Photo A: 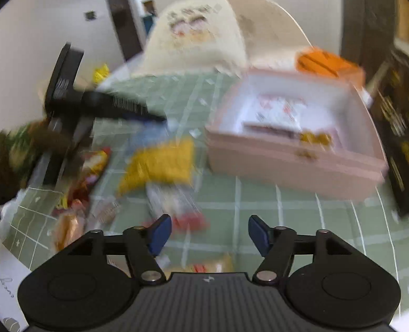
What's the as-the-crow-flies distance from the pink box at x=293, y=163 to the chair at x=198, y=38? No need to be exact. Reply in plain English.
roughly 47 centimeters
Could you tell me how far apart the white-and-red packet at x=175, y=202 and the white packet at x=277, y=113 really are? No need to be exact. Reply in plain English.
Straight line: 20 centimeters.
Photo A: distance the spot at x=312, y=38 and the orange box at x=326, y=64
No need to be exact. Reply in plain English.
Around 174 centimeters.
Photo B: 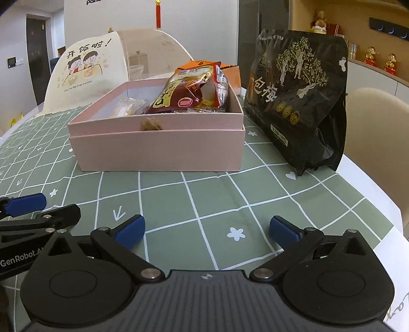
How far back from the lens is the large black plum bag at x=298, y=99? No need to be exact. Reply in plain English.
19 centimeters from the camera.
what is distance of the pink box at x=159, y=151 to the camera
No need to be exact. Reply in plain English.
Maybe 19 centimeters.
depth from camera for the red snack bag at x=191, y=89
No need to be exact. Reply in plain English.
The camera is 25 centimeters from the red snack bag at x=191, y=89.
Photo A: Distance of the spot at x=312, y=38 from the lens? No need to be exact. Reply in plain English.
That's 141 centimeters.
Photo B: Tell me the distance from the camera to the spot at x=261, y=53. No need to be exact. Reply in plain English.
28 centimeters.
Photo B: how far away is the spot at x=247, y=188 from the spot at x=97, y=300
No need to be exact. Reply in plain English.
About 17 centimeters, straight-line.
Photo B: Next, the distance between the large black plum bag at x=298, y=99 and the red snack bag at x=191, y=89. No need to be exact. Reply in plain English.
15 centimeters or so.
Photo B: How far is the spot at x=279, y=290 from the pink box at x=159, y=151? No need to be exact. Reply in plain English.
The distance is about 17 centimeters.
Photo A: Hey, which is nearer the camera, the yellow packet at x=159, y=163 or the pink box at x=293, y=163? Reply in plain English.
Going with the pink box.
